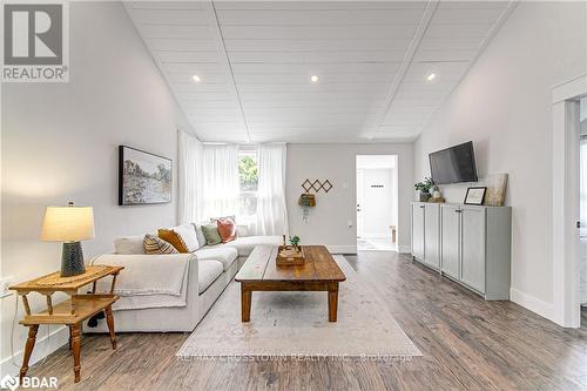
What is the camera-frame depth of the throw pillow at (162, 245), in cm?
289.8
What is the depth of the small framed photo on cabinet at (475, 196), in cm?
386.1
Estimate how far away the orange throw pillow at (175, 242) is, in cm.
333.8
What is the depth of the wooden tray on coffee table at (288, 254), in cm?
315.0
